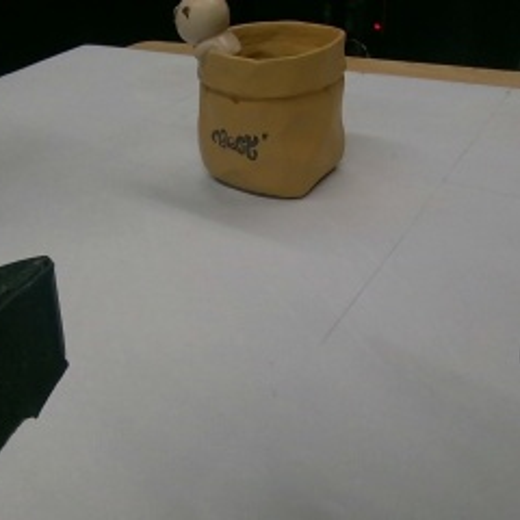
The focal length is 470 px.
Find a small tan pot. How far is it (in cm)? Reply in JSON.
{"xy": [271, 107], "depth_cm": 22.8}
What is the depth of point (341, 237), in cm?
22.9
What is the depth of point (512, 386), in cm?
15.5
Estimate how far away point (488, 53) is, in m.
1.46
